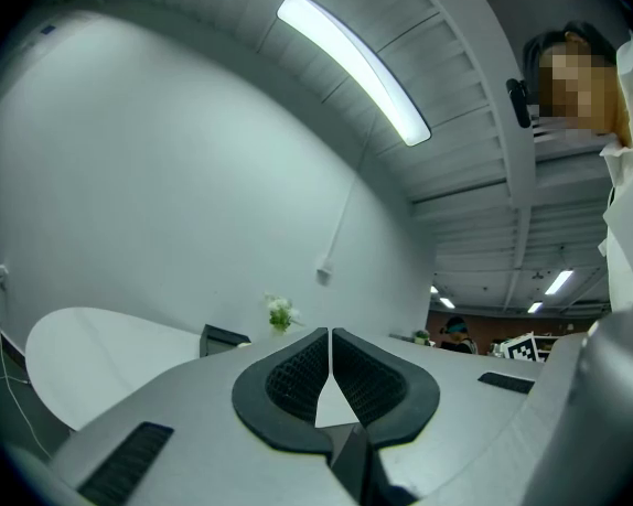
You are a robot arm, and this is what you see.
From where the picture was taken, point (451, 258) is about 100.3 in away.
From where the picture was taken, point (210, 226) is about 28.3 in away.
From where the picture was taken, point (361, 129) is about 50.6 in away.
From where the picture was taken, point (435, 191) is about 61.5 in away.
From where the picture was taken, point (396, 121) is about 32.1 in away.
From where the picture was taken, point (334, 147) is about 46.6 in away.
